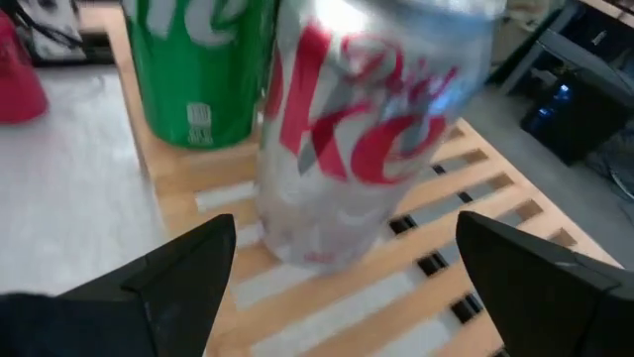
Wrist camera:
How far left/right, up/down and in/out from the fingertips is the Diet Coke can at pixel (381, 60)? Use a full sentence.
The gripper-frame move from the fingertips to the Diet Coke can at pixel (381, 60) is 0.2 inches right, 2.2 inches up and 0.4 inches back.
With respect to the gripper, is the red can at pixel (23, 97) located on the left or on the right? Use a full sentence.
Relative to the end effector, the red can at pixel (23, 97) falls on the left.
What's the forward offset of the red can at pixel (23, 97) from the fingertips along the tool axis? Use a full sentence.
Along the tool axis, the red can at pixel (23, 97) sits beyond the tool tip by 10.0 inches.
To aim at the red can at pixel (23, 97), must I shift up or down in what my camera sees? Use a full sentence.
Per the wrist feed, pointing the jaws at the red can at pixel (23, 97) needs a move up.
